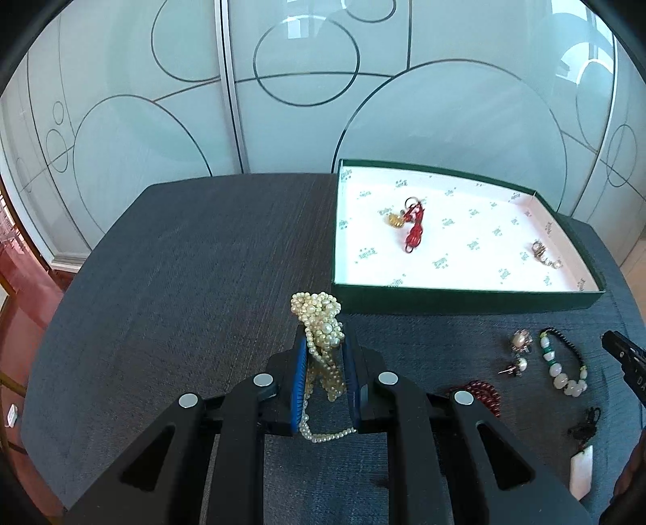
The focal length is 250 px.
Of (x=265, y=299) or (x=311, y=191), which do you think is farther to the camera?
(x=311, y=191)

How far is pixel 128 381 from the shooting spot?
14.0cm

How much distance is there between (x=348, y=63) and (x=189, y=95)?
0.255 meters

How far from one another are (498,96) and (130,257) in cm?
56.6

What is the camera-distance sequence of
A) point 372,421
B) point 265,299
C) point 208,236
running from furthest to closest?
point 208,236 → point 265,299 → point 372,421

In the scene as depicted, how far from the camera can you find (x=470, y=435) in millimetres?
46

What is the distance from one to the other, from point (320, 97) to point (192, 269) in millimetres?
288

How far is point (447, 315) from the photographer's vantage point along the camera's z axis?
0.597ft

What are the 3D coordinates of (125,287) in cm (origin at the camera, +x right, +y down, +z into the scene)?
(-21.9, 2.0, 20.5)

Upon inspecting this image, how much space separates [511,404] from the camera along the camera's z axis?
12.5cm

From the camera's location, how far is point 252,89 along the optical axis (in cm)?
28.5

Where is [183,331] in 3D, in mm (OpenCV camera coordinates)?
(-116, 51, 175)

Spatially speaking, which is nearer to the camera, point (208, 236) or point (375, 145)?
point (208, 236)

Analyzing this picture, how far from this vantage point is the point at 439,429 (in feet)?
0.201

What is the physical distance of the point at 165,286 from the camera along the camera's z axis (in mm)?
207

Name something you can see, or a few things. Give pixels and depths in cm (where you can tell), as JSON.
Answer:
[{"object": "red knot charm", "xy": [414, 226], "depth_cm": 23.5}, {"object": "green tray", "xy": [464, 301], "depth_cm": 16.4}, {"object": "white pendant", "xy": [582, 475]}, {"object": "pearl brooch", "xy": [543, 253]}, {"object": "bunched white pearl necklace", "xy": [320, 319]}]

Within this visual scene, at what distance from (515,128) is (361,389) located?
45.2 centimetres

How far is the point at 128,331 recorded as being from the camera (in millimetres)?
171
